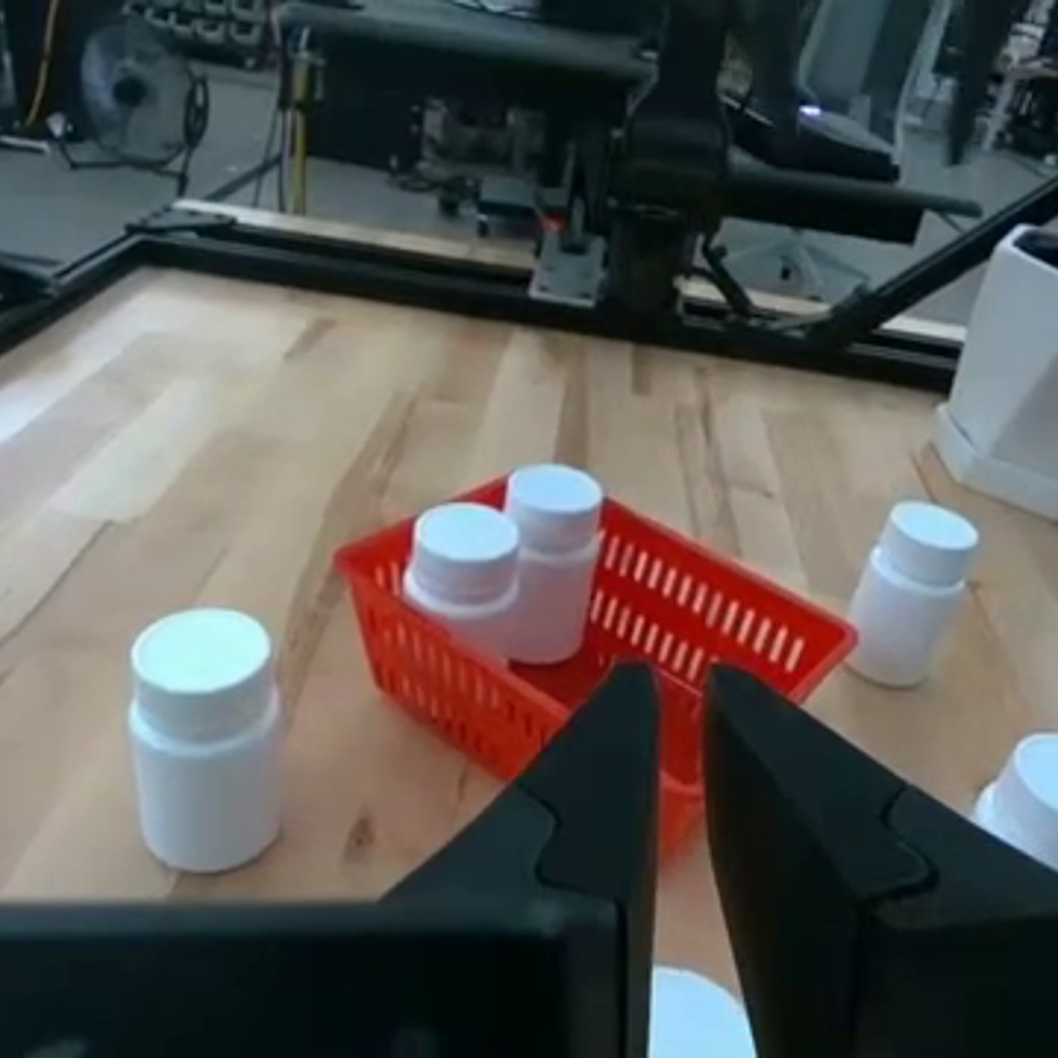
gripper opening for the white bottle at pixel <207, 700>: 4 cm
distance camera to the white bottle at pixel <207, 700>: 24 cm
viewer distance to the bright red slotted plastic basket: 37 cm
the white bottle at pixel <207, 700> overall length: 8 cm
